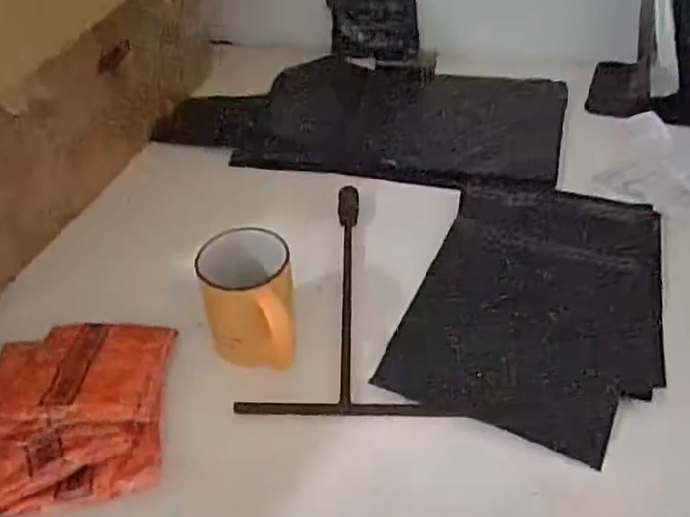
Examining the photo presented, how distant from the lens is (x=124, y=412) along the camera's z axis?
0.534 meters

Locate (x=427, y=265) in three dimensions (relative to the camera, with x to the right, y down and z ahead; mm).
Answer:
(82, 7, 693)

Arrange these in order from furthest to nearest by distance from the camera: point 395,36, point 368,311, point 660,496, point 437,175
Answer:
point 395,36, point 437,175, point 368,311, point 660,496

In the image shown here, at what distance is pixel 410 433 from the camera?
556mm

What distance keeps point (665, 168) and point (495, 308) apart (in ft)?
1.078

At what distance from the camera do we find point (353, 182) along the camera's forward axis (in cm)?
80.5

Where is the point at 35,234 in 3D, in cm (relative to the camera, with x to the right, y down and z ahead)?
(-33.6, -2.6, 73.7)

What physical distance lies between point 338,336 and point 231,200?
0.263 m

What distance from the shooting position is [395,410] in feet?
1.867

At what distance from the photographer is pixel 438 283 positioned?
669mm

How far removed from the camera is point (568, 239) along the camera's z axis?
0.701 metres

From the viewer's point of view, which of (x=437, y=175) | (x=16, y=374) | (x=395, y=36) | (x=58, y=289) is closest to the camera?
(x=16, y=374)

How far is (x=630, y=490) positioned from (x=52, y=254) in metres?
0.608

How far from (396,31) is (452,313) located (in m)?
0.568

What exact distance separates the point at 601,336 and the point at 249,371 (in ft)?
0.983

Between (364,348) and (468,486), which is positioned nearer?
(468,486)

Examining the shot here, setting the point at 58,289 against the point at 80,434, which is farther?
the point at 58,289

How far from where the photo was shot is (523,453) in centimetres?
53.3

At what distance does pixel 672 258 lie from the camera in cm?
68.7

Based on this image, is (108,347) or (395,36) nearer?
(108,347)

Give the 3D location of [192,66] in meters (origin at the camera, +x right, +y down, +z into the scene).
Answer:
(-0.230, -0.289, 1.035)

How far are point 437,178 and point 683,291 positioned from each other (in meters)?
0.275

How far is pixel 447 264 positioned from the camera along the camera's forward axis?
685 mm
